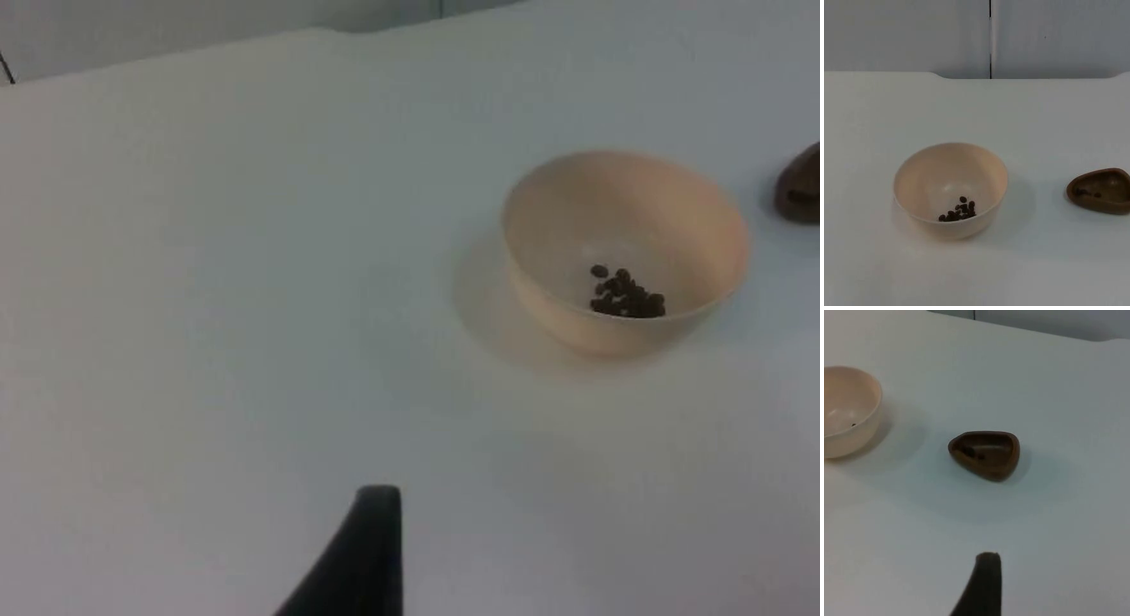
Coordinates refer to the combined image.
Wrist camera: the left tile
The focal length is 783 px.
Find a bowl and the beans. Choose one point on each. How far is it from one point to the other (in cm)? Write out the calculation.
Bowl: at (623, 250), depth ≈ 54.1 cm
Beans: at (625, 294), depth ≈ 50.9 cm
Gap across the image ≈ 3.2 cm
Depth gap = 54.1 - 50.9 = 3.2 cm
Straight-line distance = √(gap across the image² + depth gap²) = √(3.2² + 3.2²) = 4.5 cm
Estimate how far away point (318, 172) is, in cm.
60.0
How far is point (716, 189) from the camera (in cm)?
48.1
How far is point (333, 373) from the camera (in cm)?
47.7
